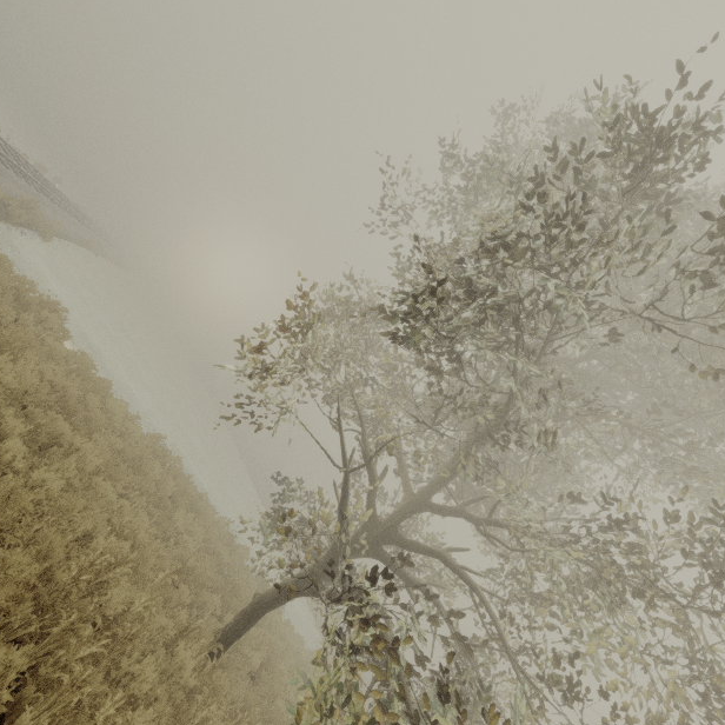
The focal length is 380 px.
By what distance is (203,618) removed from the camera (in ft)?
27.1

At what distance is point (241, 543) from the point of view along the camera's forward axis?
18.1 meters

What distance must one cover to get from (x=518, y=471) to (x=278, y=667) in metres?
8.95

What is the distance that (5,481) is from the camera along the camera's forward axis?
501 cm

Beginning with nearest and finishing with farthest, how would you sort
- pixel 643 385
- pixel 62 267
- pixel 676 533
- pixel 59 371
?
pixel 676 533
pixel 59 371
pixel 643 385
pixel 62 267

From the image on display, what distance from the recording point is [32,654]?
12.8 ft

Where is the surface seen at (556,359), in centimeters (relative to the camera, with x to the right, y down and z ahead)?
(540, -8, 1057)

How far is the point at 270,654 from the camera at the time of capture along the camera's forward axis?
9.58 m

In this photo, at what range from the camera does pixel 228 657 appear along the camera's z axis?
8382 mm

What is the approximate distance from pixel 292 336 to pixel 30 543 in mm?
4387

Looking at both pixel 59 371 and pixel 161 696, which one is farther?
pixel 59 371

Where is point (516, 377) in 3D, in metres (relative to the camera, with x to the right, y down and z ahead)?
(2.68, 0.26, 6.60)

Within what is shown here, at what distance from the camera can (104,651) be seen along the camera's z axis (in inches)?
170

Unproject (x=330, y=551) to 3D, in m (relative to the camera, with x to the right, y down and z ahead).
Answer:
(-0.69, 4.02, 8.02)

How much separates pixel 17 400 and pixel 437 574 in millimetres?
10515

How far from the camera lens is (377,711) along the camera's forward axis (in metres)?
4.04

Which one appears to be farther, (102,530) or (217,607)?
(217,607)

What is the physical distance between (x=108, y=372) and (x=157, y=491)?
7124mm

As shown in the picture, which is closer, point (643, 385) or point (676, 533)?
point (676, 533)

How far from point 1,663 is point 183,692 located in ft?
10.5

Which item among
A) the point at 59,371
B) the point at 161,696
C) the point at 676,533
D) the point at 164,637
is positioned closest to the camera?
the point at 161,696

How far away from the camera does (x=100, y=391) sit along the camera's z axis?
9.74 m
